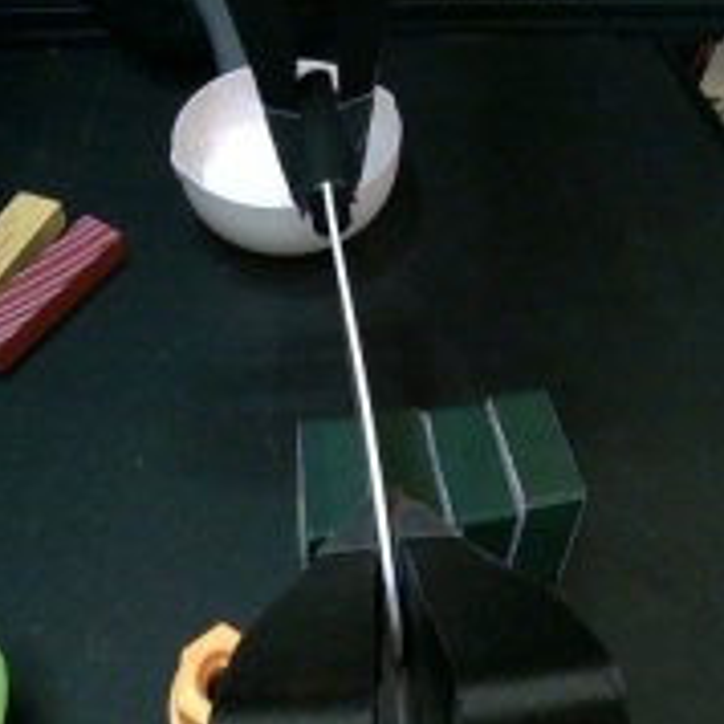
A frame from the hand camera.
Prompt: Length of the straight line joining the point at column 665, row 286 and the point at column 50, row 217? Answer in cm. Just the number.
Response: 31.2

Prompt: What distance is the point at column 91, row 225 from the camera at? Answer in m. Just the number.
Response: 0.326

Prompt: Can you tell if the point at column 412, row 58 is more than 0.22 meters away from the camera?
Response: Yes

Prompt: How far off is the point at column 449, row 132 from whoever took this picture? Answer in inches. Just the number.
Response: 15.9

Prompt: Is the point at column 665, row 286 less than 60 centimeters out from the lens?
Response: Yes

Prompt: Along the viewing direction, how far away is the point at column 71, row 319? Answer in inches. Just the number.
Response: 12.0

